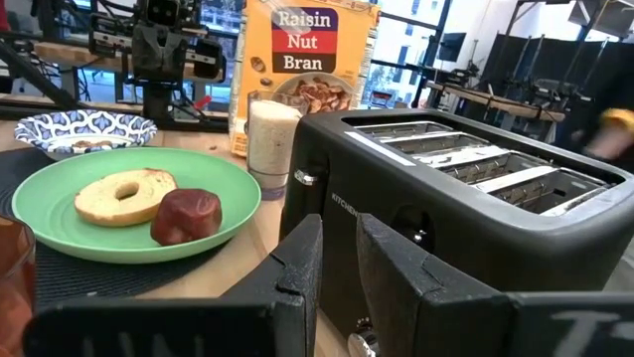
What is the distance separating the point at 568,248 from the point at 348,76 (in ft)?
1.54

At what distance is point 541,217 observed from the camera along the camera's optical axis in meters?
0.16

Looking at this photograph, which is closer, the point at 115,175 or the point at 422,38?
the point at 115,175

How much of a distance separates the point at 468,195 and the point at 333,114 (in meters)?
0.17

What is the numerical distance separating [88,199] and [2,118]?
1.317 ft

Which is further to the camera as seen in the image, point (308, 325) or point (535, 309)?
point (308, 325)

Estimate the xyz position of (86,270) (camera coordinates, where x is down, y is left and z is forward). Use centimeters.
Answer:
(8.1, 20.2, 28.3)

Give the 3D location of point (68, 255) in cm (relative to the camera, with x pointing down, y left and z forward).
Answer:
(6.7, 21.8, 28.2)

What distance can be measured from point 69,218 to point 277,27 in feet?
1.32

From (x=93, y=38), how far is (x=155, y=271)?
0.37m

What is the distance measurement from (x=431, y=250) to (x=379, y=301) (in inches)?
4.03

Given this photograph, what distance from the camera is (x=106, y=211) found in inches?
13.56

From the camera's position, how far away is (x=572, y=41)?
3406 millimetres

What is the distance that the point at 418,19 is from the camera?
13.859ft

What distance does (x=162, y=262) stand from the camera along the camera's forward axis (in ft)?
1.02

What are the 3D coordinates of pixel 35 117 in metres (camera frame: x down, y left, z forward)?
(-0.094, 0.437, 0.498)

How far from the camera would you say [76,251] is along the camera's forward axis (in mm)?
272

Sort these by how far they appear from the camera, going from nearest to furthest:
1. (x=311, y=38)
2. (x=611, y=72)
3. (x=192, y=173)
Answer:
(x=192, y=173)
(x=311, y=38)
(x=611, y=72)

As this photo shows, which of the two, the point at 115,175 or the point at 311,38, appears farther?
the point at 311,38

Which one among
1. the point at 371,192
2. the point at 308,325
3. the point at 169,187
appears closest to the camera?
the point at 308,325

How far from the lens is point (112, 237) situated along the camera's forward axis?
0.33 meters

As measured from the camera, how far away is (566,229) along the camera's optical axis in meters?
0.15

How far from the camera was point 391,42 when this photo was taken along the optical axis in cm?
434.4
